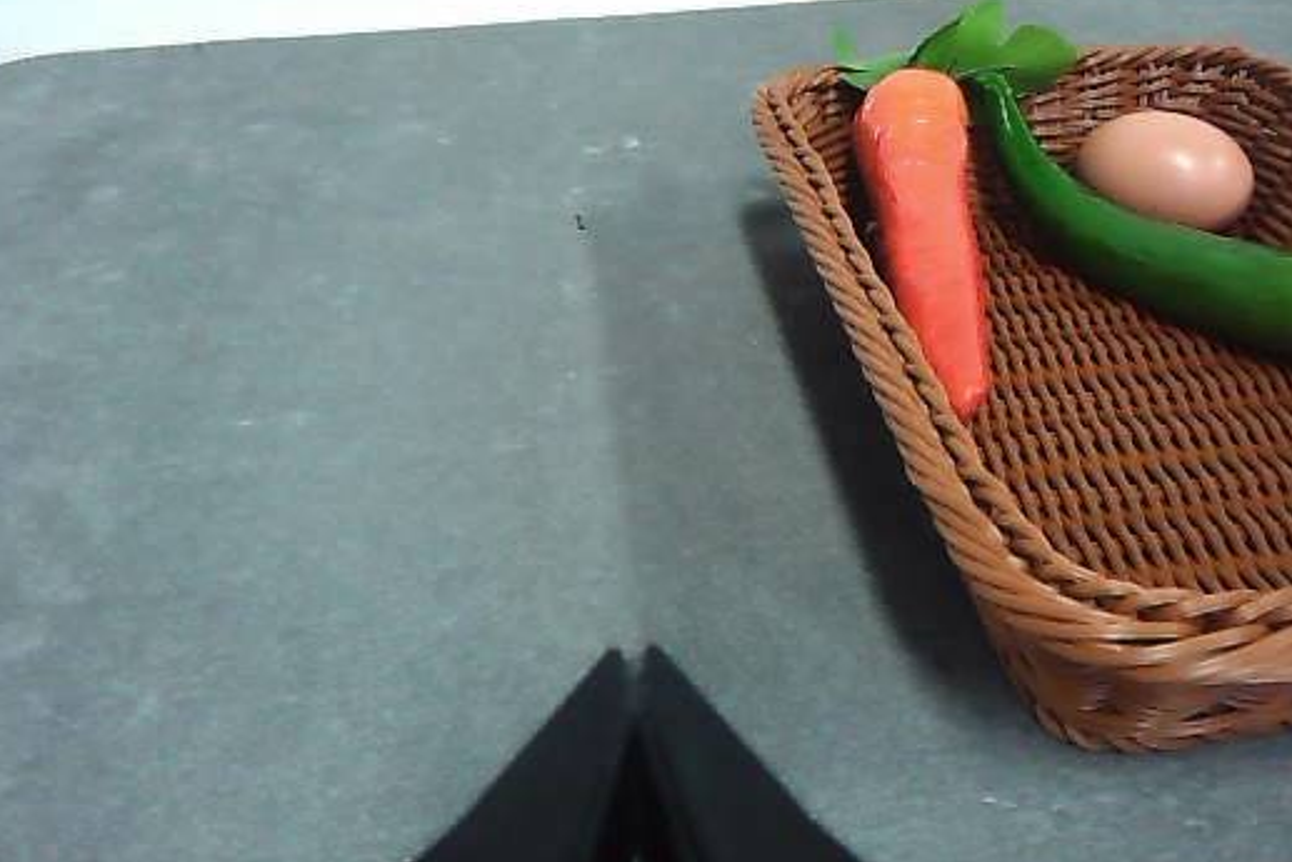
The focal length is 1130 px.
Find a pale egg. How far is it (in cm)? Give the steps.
Location: (1168, 168)
Edge pixels: (1086, 138), (1254, 194)
Size in the image = sqrt((1254 - 1086)^2 + (194 - 138)^2) = 177 px
Actual size ≈ 5.9 cm
Depth = focal length * actual size / size in the image = 1130 * 5.9 / 177 = 37.7 cm
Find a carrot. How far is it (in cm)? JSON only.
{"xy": [928, 231], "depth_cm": 35.6}
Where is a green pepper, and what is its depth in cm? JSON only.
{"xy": [1168, 268], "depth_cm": 36.1}
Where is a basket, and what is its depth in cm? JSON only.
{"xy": [1218, 453], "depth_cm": 31.4}
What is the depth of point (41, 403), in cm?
37.8
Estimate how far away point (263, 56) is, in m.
0.671
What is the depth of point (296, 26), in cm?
69.7
